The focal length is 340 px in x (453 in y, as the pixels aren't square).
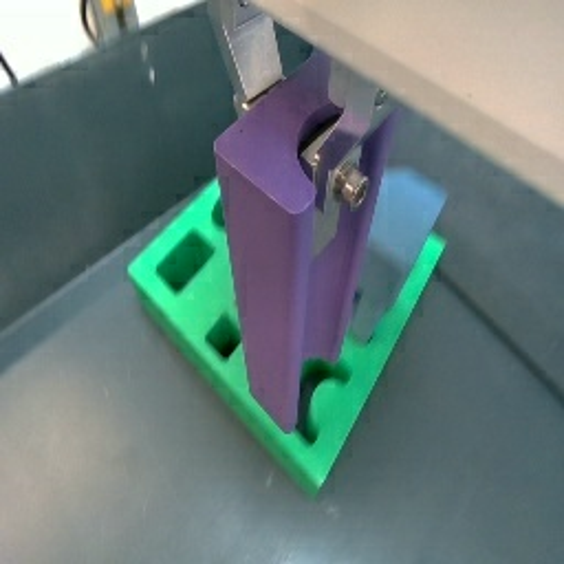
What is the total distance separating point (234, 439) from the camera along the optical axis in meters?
0.32

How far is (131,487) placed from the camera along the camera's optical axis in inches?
11.56

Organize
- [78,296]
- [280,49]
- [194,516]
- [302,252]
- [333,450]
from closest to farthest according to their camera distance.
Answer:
[302,252] < [333,450] < [194,516] < [78,296] < [280,49]

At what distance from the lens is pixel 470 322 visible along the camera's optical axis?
378mm

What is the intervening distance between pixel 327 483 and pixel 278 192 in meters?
0.25

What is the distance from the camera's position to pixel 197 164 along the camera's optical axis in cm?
43.6

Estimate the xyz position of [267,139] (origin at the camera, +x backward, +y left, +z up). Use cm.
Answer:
(-11.8, 0.3, 3.7)

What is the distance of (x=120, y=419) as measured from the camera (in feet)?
1.04

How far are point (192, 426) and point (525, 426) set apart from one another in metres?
0.32

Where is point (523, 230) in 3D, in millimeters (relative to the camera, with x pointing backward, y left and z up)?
(-353, -257, 40)

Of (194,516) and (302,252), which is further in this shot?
(194,516)

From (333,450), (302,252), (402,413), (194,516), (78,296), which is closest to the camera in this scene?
(302,252)

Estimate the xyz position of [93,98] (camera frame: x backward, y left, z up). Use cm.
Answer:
(-33.0, 17.6, 13.4)

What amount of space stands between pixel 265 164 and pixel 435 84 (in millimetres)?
61

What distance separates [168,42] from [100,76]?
75 mm

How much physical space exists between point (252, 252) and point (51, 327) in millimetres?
315

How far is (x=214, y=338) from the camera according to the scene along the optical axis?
319mm

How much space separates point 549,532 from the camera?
293 mm

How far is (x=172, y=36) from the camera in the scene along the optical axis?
35.9 cm

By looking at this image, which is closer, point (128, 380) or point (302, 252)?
point (302, 252)

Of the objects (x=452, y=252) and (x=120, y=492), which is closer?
(x=120, y=492)

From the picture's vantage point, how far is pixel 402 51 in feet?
0.22

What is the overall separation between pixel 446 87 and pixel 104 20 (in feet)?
1.34
